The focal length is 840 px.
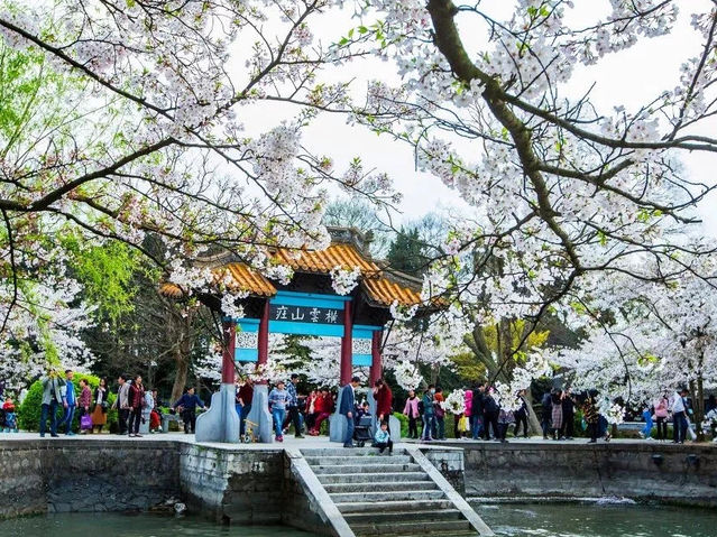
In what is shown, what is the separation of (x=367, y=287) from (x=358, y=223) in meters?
20.1

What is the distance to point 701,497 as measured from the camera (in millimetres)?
19292

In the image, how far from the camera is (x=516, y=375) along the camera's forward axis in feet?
33.3

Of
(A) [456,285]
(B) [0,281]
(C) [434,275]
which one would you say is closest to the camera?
(A) [456,285]

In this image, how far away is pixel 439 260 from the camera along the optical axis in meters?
7.57

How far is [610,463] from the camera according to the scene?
21043mm

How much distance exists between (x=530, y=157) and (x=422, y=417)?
17.9 m

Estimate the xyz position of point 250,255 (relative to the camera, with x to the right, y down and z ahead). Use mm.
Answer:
(-1229, -154, 9563)

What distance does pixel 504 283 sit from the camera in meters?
8.05

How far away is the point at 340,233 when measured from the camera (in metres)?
20.2

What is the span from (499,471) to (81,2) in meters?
16.4

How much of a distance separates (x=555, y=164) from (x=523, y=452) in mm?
15967

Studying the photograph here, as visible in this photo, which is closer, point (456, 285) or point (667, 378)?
point (456, 285)

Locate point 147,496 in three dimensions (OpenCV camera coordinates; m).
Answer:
(-4.28, 4.62, 17.00)

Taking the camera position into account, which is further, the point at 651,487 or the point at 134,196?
the point at 651,487

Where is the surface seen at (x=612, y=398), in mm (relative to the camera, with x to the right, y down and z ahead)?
(7910, 4060, 26135)

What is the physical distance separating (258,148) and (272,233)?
110 cm

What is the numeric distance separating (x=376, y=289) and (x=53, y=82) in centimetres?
829

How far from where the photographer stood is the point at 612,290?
2332 cm

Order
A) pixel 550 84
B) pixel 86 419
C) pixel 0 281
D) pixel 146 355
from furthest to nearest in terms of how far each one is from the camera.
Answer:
pixel 146 355 → pixel 86 419 → pixel 0 281 → pixel 550 84

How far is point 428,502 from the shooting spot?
549 inches

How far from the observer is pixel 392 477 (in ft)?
48.7

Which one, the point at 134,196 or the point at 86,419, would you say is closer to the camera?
the point at 134,196
